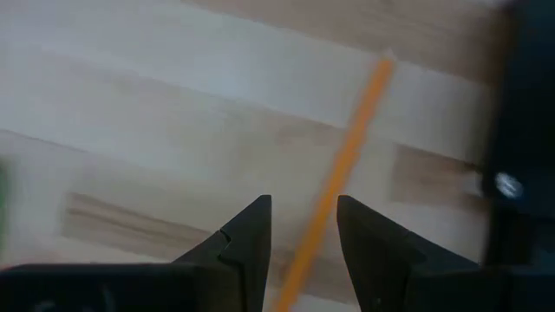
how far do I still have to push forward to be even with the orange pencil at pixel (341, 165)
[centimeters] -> 4.1 cm
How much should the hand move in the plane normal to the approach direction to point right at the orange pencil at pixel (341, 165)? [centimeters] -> Right: 2.2 cm, up: 0.0 cm
